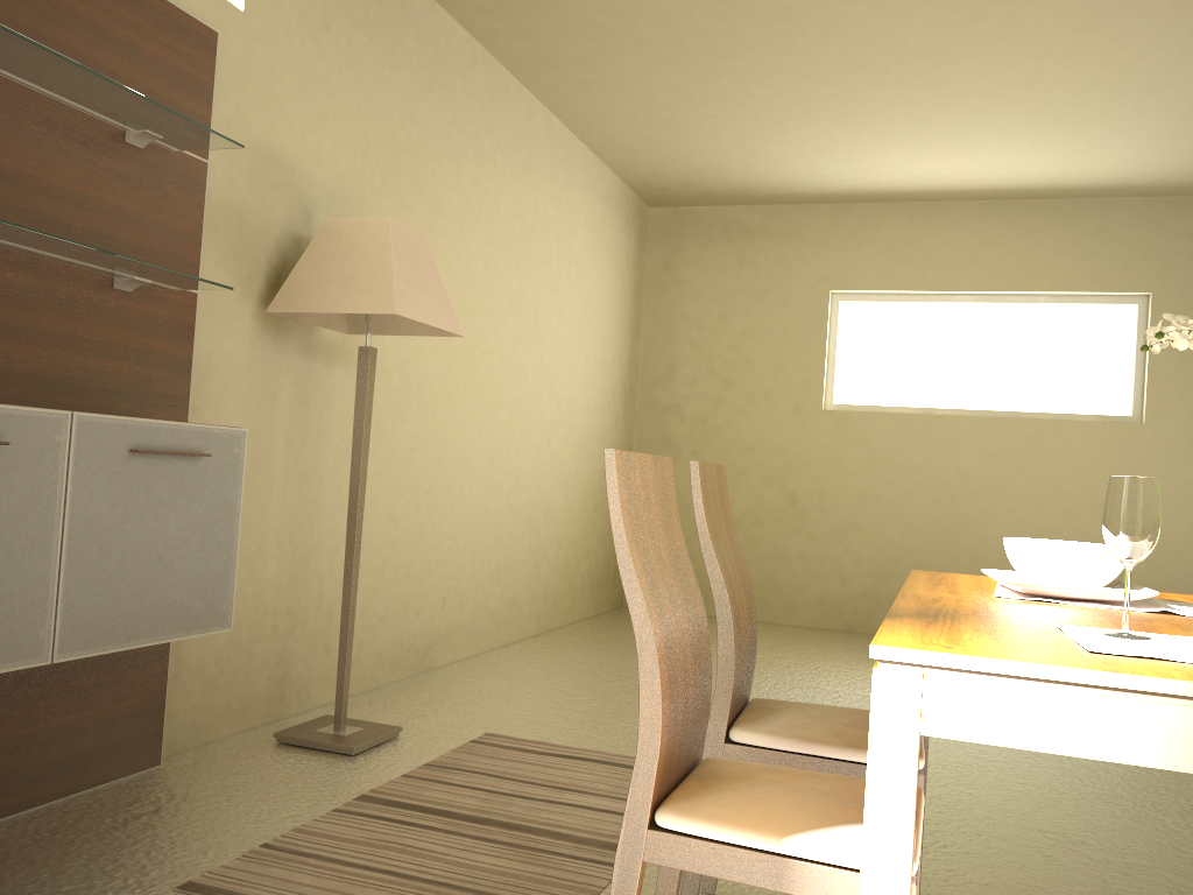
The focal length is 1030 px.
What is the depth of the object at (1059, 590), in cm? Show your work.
Opposite edges: (984, 573), (1157, 595)
Real size ≈ 35.1 cm
Apparent size = sqrt((1157 - 984)^2 + (595 - 573)^2) = 174 px
Distance from the camera = focal length * real size / apparent size = 1030 * 35.1 / 174 = 207.8 cm
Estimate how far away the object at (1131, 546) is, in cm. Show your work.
Opposite edges: (1131, 475), (1131, 638)
Real size ≈ 23.6 cm
Apparent size = 638 - 475 = 163 px
Distance from the camera = focal length * real size / apparent size = 1030 * 23.6 / 163 = 149.1 cm
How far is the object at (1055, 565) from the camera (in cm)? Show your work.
Opposite edges: (1007, 557), (1123, 567)
Real size ≈ 23.3 cm
Apparent size = sqrt((1123 - 1007)^2 + (567 - 557)^2) = 116 px
Distance from the camera = focal length * real size / apparent size = 1030 * 23.3 / 116 = 206.9 cm
